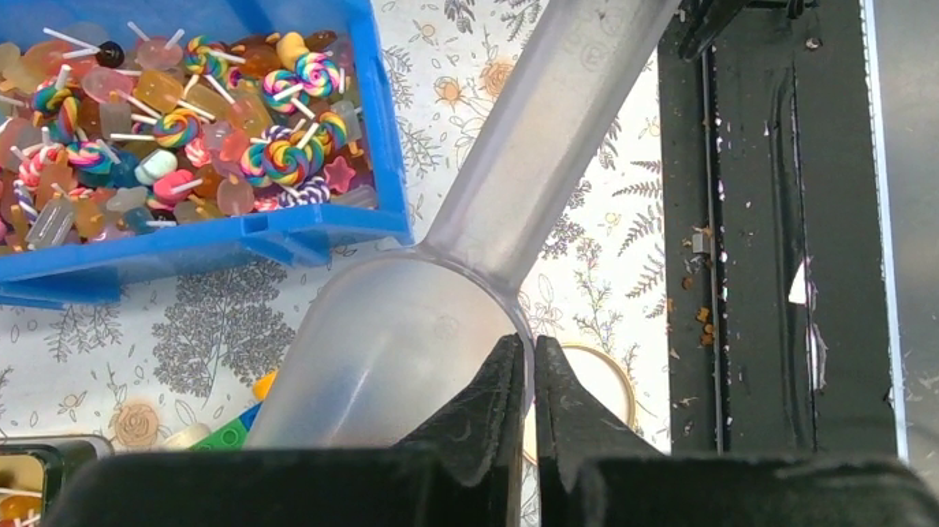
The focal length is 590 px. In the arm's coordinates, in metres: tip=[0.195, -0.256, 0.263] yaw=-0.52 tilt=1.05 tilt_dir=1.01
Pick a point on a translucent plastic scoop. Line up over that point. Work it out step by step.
Translucent plastic scoop: pixel (410, 339)
Spot straight below the gripper: (511, 369)
Gap right in the image ≈ -0.029 m
Gap up in the image ≈ 0.002 m
Image right, in the arm's axes = (cos(yaw), sin(yaw)) = (cos(-0.52), sin(-0.52)) = (0.868, -0.497)
Image up, in the arm's axes = (-sin(yaw), cos(yaw)) = (0.497, 0.868)
Move = gap right · image right + gap up · image up = -0.029 · (0.868, -0.497) + 0.002 · (0.497, 0.868) = (-0.024, 0.016) m
Target = tip + move = (0.195, -0.256) + (-0.024, 0.016) = (0.171, -0.240) m
Distance to move = √((-0.024)² + 0.016²) = 0.029 m
Lined up to begin with (within 0.02 m)? 0.029 ≥ 0.02, so no
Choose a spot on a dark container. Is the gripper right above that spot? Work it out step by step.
Dark container: pixel (41, 449)
Spot straight below the gripper: (511, 369)
Gap right in the image ≈ -0.262 m
Gap up in the image ≈ -0.046 m
Image right, in the arm's axes = (cos(yaw), sin(yaw)) = (cos(-0.52), sin(-0.52)) = (0.868, -0.497)
Image up, in the arm's axes = (-sin(yaw), cos(yaw)) = (0.497, 0.868)
Move = gap right · image right + gap up · image up = -0.262 · (0.868, -0.497) + (-0.046) · (0.497, 0.868) = (-0.250, 0.090) m
Target = tip + move = (0.195, -0.256) + (-0.250, 0.090) = (-0.055, -0.166) m
Distance to move = √((-0.250)² + 0.090²) = 0.266 m
Lined up (within 0.02 m)? 0.266 ≥ 0.02, so no
